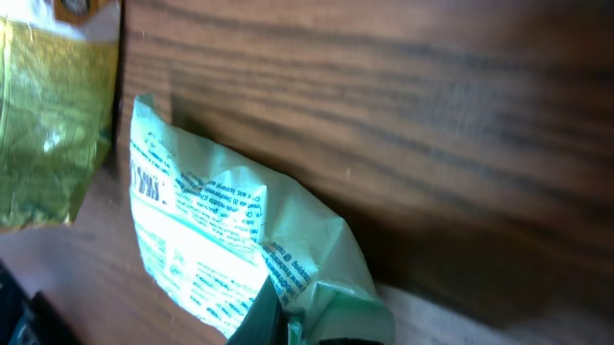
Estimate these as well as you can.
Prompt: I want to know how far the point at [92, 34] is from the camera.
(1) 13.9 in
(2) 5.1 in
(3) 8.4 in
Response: 2

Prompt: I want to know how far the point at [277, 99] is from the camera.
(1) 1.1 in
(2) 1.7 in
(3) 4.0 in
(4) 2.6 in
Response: 3

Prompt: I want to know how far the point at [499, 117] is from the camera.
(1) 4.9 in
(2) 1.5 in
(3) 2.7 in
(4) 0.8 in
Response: 3

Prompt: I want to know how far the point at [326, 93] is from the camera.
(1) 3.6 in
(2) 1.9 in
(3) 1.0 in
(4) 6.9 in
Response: 1

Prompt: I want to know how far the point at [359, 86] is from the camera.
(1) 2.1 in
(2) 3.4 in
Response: 2

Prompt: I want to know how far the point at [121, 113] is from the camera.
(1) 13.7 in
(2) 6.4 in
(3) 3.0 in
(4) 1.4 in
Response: 2

